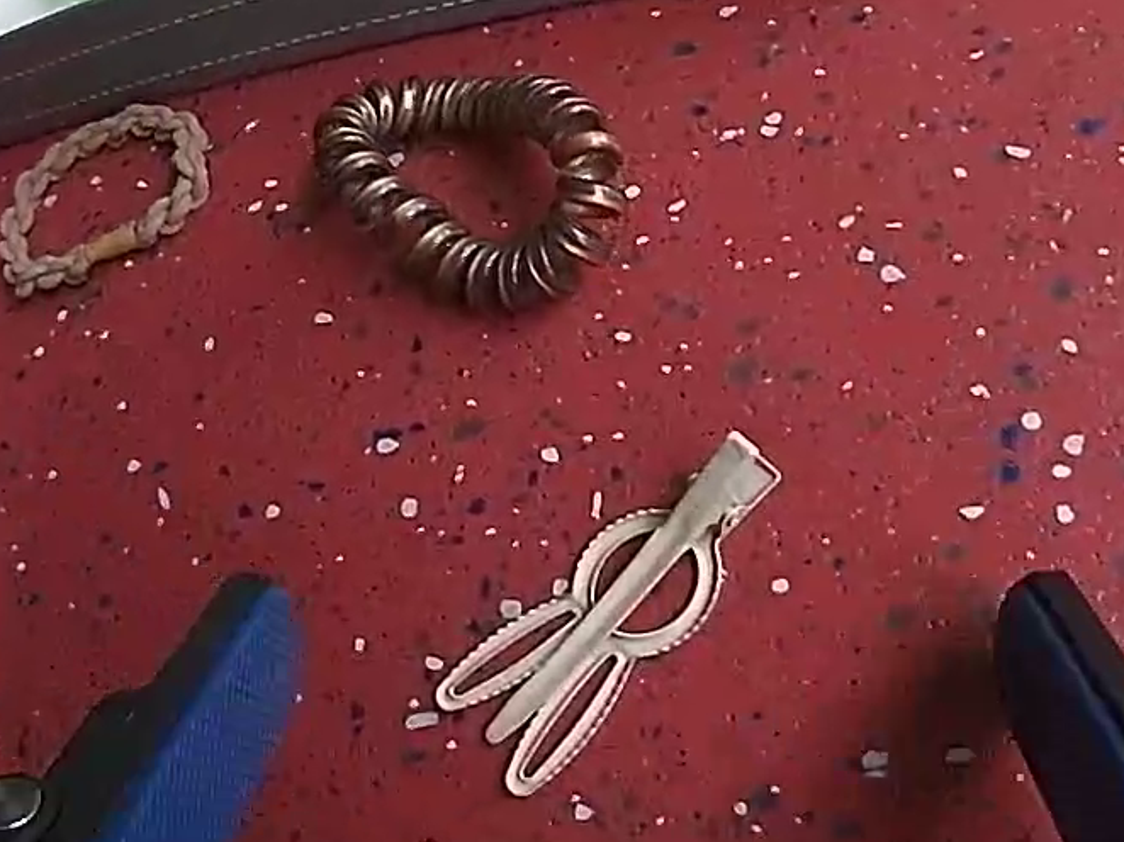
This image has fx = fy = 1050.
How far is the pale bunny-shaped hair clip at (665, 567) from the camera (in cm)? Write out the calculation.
Real span ≈ 5.4 cm
Edge pixels: (486, 738), (774, 465)
Span in the image = √((774 − 486)² + (738 − 465)²) = 397 px
Depth = focal length × real span / span in the image = 1050 × 5.4 / 397 = 14.3 cm
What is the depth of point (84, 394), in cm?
18.5
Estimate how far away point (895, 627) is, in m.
0.126
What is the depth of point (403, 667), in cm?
14.1
